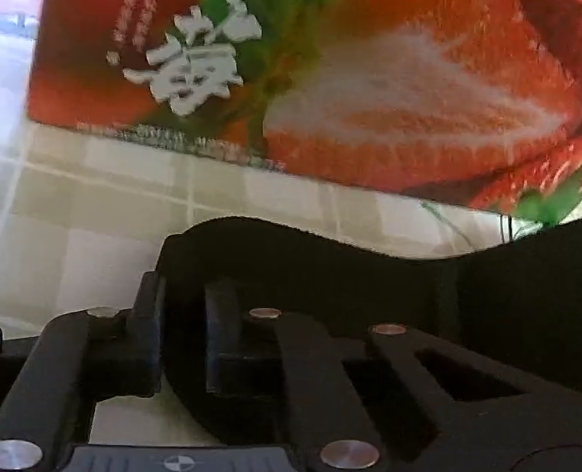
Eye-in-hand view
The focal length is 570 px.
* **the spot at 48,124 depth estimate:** 20 centimeters
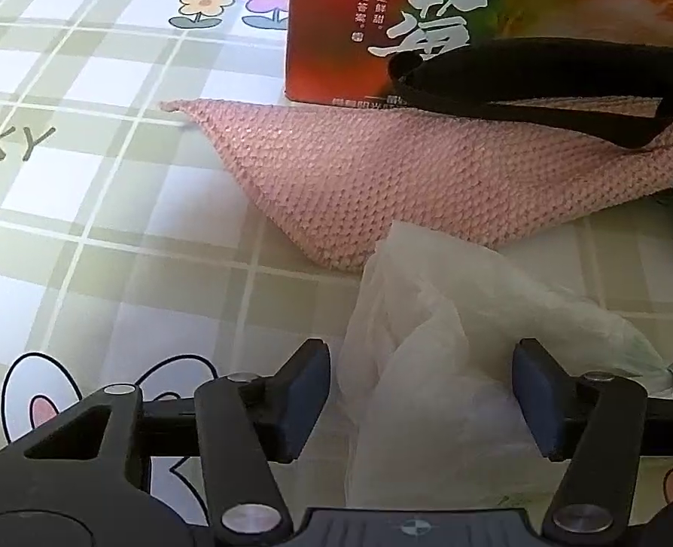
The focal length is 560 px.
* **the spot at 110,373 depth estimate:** 17 centimeters
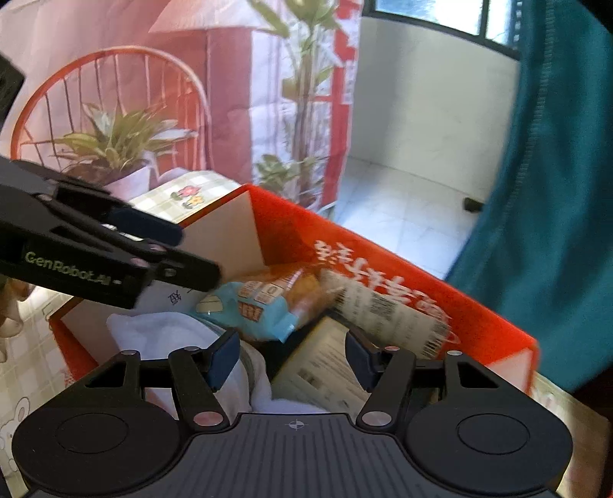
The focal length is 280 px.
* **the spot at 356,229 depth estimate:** 129 centimeters
